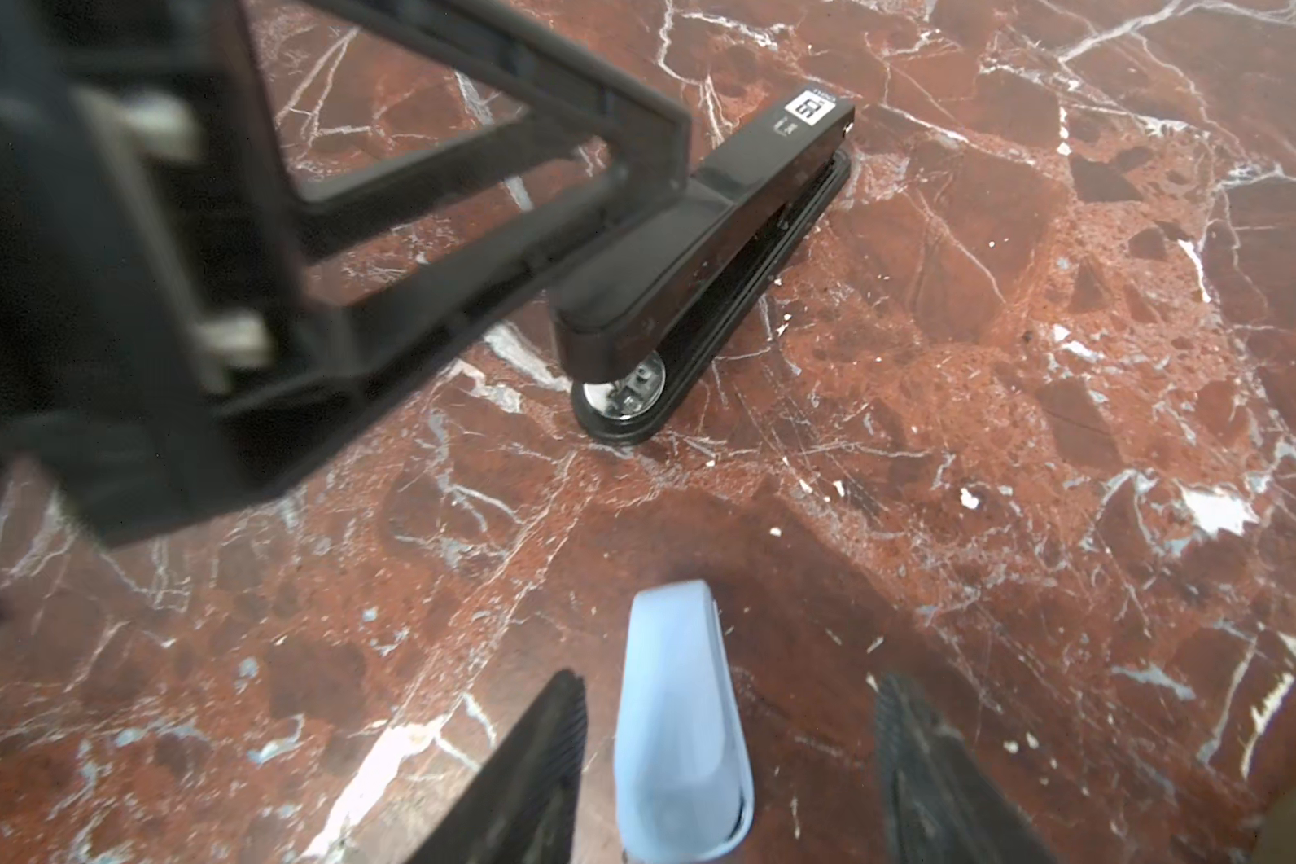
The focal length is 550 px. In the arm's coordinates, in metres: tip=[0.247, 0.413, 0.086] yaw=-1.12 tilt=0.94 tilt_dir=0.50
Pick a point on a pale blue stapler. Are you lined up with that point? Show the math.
Pale blue stapler: pixel (681, 718)
Where the gripper would land, going straight down: (736, 691)
Offset right in the picture ≈ -0.012 m
Offset up in the picture ≈ -0.006 m
Picture right, in the arm's axes = (cos(yaw), sin(yaw)) = (cos(-1.12), sin(-1.12)) = (0.436, -0.900)
Picture up, in the arm's axes = (-sin(yaw), cos(yaw)) = (0.900, 0.436)
Move = offset right · picture right + offset up · picture up = -0.012 · (0.436, -0.900) + (-0.006) · (0.900, 0.436) = (-0.011, 0.008) m
Target = tip + move = (0.247, 0.413) + (-0.011, 0.008) = (0.236, 0.421) m
Distance to move = √((-0.011)² + 0.008²) = 0.014 m
Lined up (within 0.02 m)? 0.014 < 0.02, so yes
